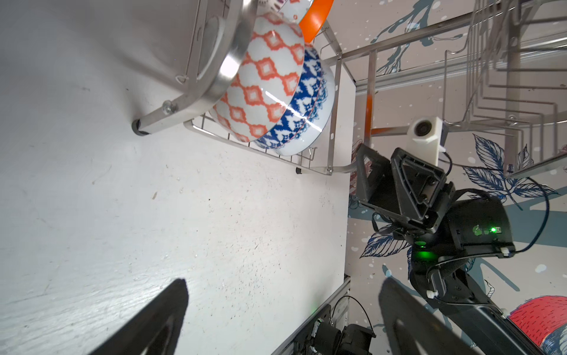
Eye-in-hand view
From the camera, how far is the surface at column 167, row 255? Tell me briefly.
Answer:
The z-distance from the camera to the surface at column 167, row 255 is 0.227 metres.
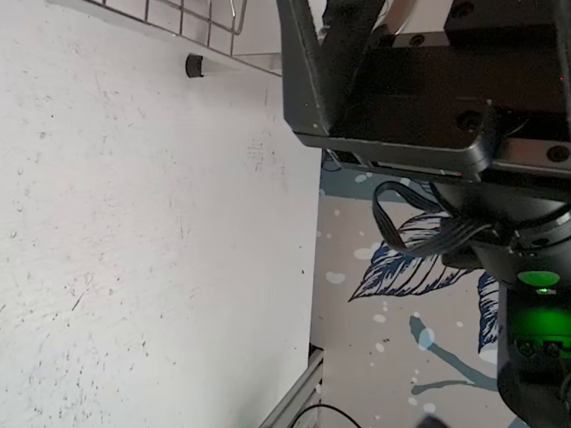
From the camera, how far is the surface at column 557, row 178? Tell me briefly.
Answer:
The z-distance from the camera to the surface at column 557, row 178 is 0.190 metres.
